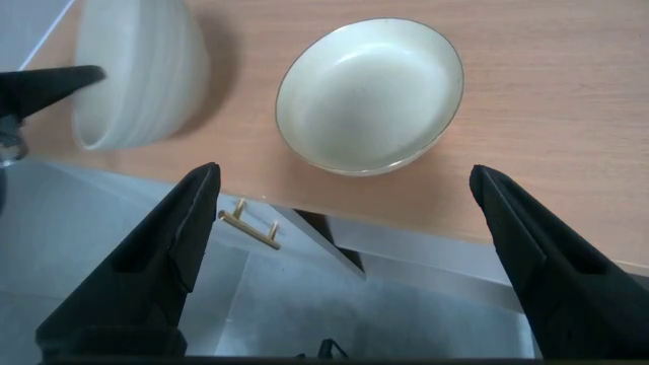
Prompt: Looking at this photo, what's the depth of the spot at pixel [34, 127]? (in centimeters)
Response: 44.0 cm

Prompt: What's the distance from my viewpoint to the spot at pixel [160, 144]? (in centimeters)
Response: 34.7 cm

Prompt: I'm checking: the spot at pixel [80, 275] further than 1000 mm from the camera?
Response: No

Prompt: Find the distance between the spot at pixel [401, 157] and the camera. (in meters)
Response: 0.254 m

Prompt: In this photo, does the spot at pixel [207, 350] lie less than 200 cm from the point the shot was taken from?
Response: Yes

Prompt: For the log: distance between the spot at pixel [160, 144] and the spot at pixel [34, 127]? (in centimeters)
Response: 23.8 cm

